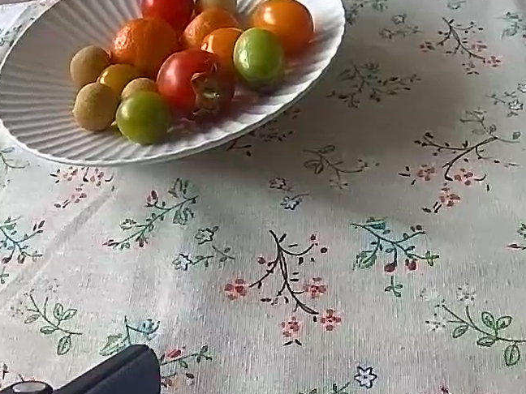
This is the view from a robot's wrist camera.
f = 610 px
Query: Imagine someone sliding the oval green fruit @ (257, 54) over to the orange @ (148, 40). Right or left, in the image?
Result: left
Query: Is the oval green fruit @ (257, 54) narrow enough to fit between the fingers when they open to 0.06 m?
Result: yes
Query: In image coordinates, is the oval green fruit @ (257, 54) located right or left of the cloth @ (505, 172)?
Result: left
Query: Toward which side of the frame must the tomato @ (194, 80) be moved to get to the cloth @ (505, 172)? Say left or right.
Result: right
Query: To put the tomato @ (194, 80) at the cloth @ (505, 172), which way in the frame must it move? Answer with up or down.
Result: down
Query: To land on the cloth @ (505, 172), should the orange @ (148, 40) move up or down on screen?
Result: down
